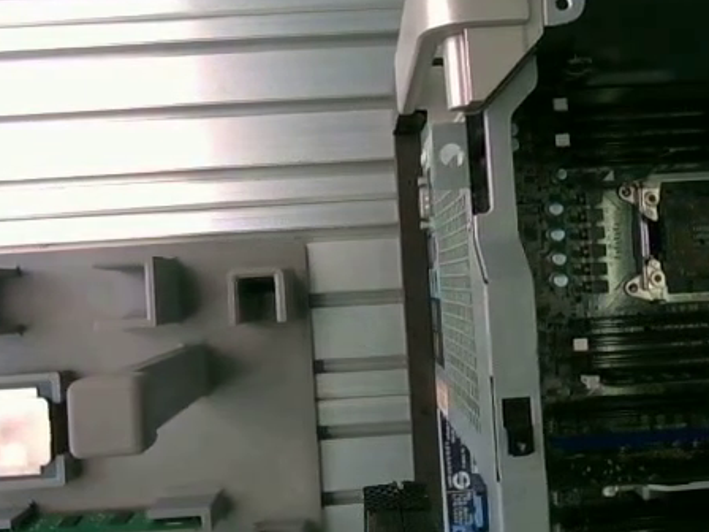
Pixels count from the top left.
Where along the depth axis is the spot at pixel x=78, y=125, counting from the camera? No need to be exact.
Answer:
383 millimetres.
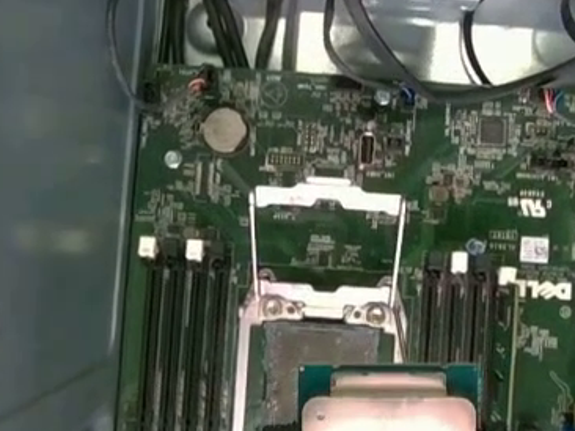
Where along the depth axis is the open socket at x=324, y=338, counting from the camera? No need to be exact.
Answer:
280 millimetres.
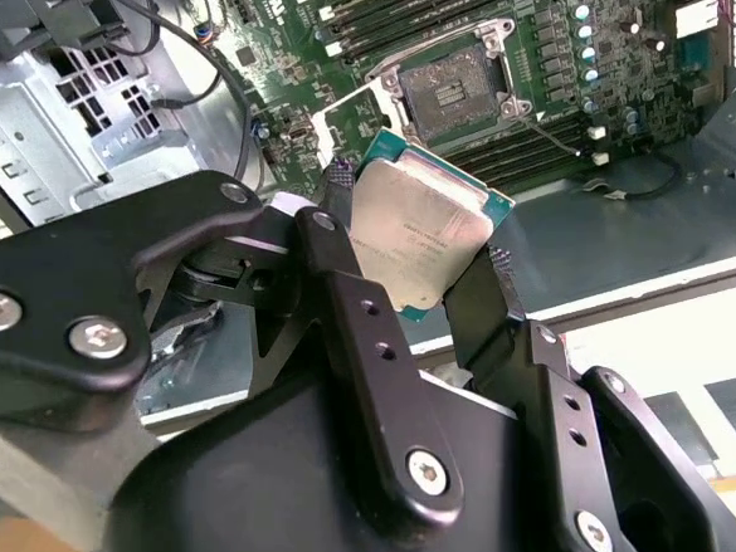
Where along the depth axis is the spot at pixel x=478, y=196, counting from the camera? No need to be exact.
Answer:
141 millimetres.
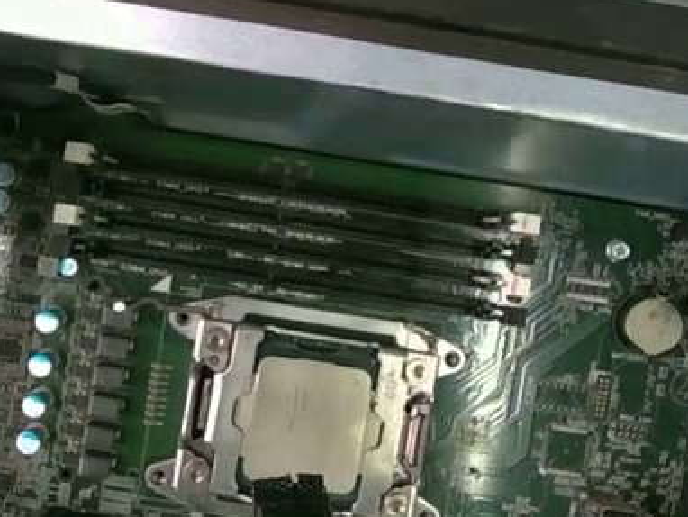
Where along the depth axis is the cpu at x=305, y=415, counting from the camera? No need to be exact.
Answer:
242 millimetres.
